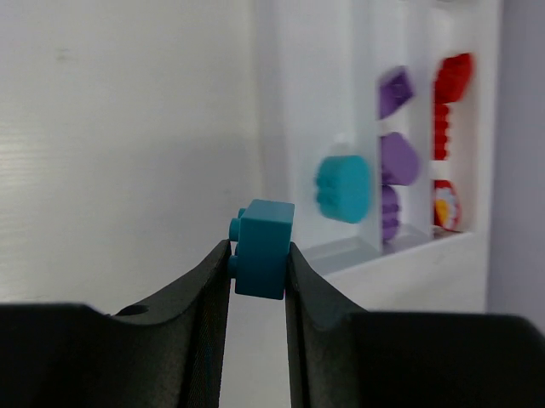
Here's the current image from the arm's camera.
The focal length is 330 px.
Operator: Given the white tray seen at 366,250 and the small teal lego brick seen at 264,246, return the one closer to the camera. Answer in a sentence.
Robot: Of the white tray seen at 366,250 and the small teal lego brick seen at 264,246, the camera is closer to the small teal lego brick.
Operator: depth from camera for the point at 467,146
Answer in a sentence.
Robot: In camera coordinates, the point at 467,146 has a depth of 39.5 centimetres.
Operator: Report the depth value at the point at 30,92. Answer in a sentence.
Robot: From the viewpoint of this photo, the point at 30,92 is 20.8 centimetres away.
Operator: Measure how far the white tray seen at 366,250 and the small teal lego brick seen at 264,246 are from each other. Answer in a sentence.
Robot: The real-world distance between the white tray seen at 366,250 and the small teal lego brick seen at 264,246 is approximately 23.3 centimetres.
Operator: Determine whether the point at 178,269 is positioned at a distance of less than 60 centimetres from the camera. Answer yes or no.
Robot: Yes.
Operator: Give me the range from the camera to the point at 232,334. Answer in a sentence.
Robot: The point at 232,334 appears at a camera distance of 29.6 centimetres.
